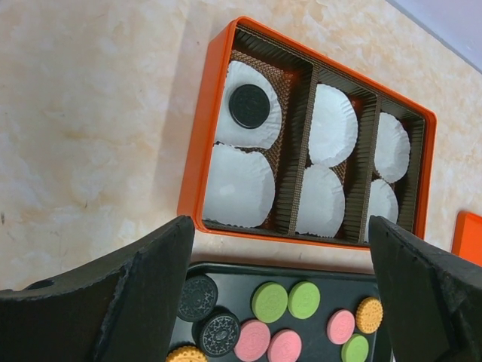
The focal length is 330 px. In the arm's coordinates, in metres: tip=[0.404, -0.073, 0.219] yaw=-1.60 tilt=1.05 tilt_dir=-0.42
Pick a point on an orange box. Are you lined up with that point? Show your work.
Orange box: at (248, 41)
Going straight down, the gripper lands at: (166, 211)
Offset right in the image ~ 0.067 m
Offset up in the image ~ 0.173 m
Image right, in the arm's axes = (cos(yaw), sin(yaw)) = (cos(-1.60), sin(-1.60)) = (-0.029, -1.000)
Image up, in the arm's axes = (-sin(yaw), cos(yaw)) = (1.000, -0.029)
Move = offset right * image right + offset up * image up = 0.067 * (-0.029, -1.000) + 0.173 * (1.000, -0.029) = (0.171, -0.072) m
Target = tip + move = (0.404, -0.073) + (0.171, -0.072) = (0.575, -0.145) m
Length of the move = sqrt(0.171**2 + (-0.072)**2) = 0.186 m
Lined up (within 0.02 m)? 0.186 >= 0.02, so no
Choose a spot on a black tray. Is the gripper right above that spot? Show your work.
Black tray: at (346, 288)
Going straight down, the gripper lands at: (166, 211)
Offset right in the image ~ 0.240 m
Offset up in the image ~ -0.107 m
Image right, in the arm's axes = (cos(yaw), sin(yaw)) = (cos(-1.60), sin(-1.60)) = (-0.029, -1.000)
Image up, in the arm's axes = (-sin(yaw), cos(yaw)) = (1.000, -0.029)
Move = offset right * image right + offset up * image up = 0.240 * (-0.029, -1.000) + (-0.107) * (1.000, -0.029) = (-0.114, -0.237) m
Target = tip + move = (0.404, -0.073) + (-0.114, -0.237) = (0.290, -0.310) m
Length of the move = sqrt((-0.114)**2 + (-0.237)**2) = 0.263 m
Lined up (within 0.02 m)? 0.263 >= 0.02, so no
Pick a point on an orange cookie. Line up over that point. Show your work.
Orange cookie: at (370, 308)
Going straight down, the gripper lands at: (166, 211)
Offset right in the image ~ 0.280 m
Offset up in the image ~ -0.139 m
Image right, in the arm's axes = (cos(yaw), sin(yaw)) = (cos(-1.60), sin(-1.60)) = (-0.029, -1.000)
Image up, in the arm's axes = (-sin(yaw), cos(yaw)) = (1.000, -0.029)
Move = offset right * image right + offset up * image up = 0.280 * (-0.029, -1.000) + (-0.139) * (1.000, -0.029) = (-0.147, -0.276) m
Target = tip + move = (0.404, -0.073) + (-0.147, -0.276) = (0.257, -0.349) m
Length of the move = sqrt((-0.147)**2 + (-0.276)**2) = 0.313 m
Lined up before moving (within 0.02 m)? 0.313 >= 0.02, so no
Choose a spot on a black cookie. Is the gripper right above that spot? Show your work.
Black cookie: at (199, 293)
Going straight down, the gripper lands at: (166, 211)
Offset right in the image ~ 0.030 m
Offset up in the image ~ -0.080 m
Image right, in the arm's axes = (cos(yaw), sin(yaw)) = (cos(-1.60), sin(-1.60)) = (-0.029, -1.000)
Image up, in the arm's axes = (-sin(yaw), cos(yaw)) = (1.000, -0.029)
Move = offset right * image right + offset up * image up = 0.030 * (-0.029, -1.000) + (-0.080) * (1.000, -0.029) = (-0.081, -0.028) m
Target = tip + move = (0.404, -0.073) + (-0.081, -0.028) = (0.323, -0.101) m
Length of the move = sqrt((-0.081)**2 + (-0.028)**2) = 0.086 m
Lined up (within 0.02 m)? 0.086 >= 0.02, so no
